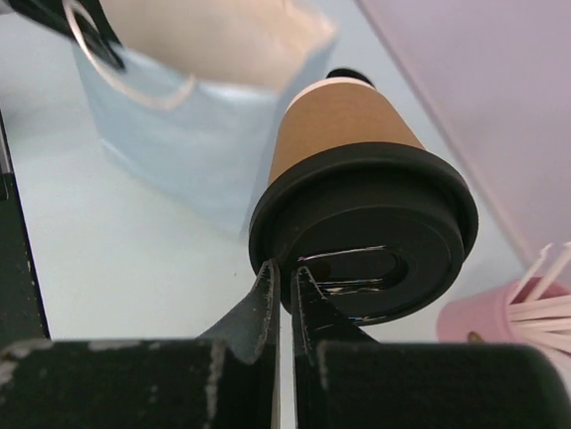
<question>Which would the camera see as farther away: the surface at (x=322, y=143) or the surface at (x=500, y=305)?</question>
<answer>I think the surface at (x=500, y=305).</answer>
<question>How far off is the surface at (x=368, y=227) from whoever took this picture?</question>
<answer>12.9 centimeters or so.</answer>
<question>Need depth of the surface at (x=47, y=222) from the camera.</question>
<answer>Around 54.6 centimeters.</answer>
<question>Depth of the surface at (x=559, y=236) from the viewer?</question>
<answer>The camera is 59.4 centimeters from the surface at (x=559, y=236).</answer>
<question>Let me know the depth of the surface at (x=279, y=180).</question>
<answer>Somewhere near 13.3 centimeters.</answer>
